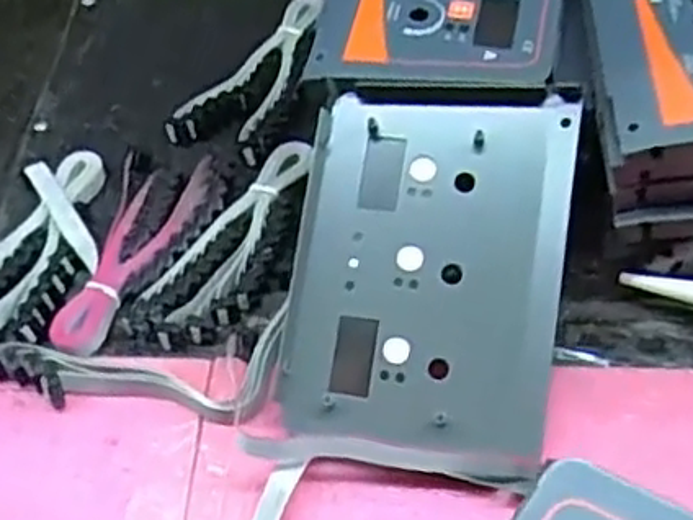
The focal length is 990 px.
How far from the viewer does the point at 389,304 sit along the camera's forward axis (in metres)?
0.490

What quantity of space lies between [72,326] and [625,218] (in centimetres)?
29.4

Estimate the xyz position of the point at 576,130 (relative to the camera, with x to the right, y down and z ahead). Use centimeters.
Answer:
(11.5, -6.5, 49.2)

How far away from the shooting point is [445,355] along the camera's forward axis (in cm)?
48.2

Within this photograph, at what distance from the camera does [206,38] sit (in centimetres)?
68.3

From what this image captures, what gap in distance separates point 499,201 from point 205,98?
0.779ft

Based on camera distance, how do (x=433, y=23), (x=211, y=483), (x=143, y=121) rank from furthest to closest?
(x=143, y=121), (x=433, y=23), (x=211, y=483)

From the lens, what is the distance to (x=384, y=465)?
47.3 cm

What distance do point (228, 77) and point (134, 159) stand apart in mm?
87

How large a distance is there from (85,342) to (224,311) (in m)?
0.075

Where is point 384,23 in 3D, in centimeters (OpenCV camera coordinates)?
(2.1, -12.6, 52.6)

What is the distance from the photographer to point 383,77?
0.510 meters

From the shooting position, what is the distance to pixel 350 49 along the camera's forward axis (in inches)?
20.39

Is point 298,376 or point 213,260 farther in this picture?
point 213,260

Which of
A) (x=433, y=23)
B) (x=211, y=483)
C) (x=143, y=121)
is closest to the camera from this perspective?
(x=211, y=483)

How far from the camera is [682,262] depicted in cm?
51.0

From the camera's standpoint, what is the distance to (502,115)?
1.640ft

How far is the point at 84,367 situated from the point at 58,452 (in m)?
0.045

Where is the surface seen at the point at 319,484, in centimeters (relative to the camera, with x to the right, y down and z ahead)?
(-1.3, 10.8, 47.3)

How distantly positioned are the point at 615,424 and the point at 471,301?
9.2 cm

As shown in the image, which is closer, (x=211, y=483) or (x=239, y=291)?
(x=211, y=483)

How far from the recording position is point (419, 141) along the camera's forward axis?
1.654 feet
